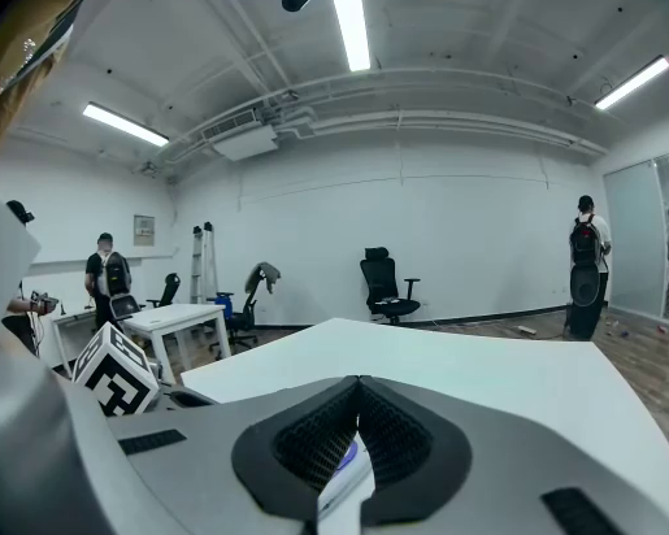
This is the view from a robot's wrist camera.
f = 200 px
What is the distance between the camera and the spot at pixel (282,273)?
Answer: 2.85 m
The spot at pixel (212,270): less than 2 m from camera?
Answer: nope
distance from camera to the spot at pixel (378,334)?
Answer: 0.65 m
Determine whether the spot at pixel (247,283) is positioned at a distance of less than 0.95 m from the camera.
Answer: nope
For this image, determine the depth of the spot at pixel (407,288).
Answer: 2.49 m
How far off is the spot at pixel (335,238) from whoever took this picture?
Answer: 2.67 m
How long would a straight line from the spot at pixel (335,238) to the spot at pixel (378,334) be?
Answer: 2.12 m
Give me the depth of the spot at pixel (508,216).
Answer: 2.11 m
